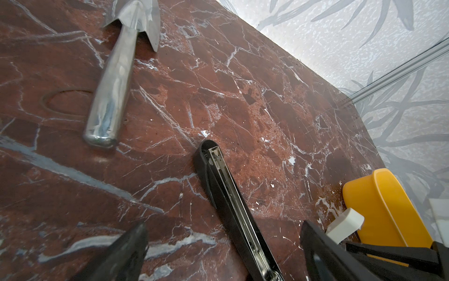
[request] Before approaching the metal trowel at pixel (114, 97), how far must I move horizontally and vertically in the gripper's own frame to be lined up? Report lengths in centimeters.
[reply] The sideways and vertical offset from the gripper's axis to the metal trowel at pixel (114, 97) is 9.4 centimeters to the left and 5.7 centimeters up.
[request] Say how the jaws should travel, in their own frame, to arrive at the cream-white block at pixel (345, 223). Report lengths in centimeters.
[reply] Move 15.5 centimeters to the right, 9.0 centimeters down and 7.0 centimeters forward.
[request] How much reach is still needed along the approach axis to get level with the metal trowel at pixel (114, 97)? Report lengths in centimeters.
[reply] 7.8 centimeters from the fingertips.
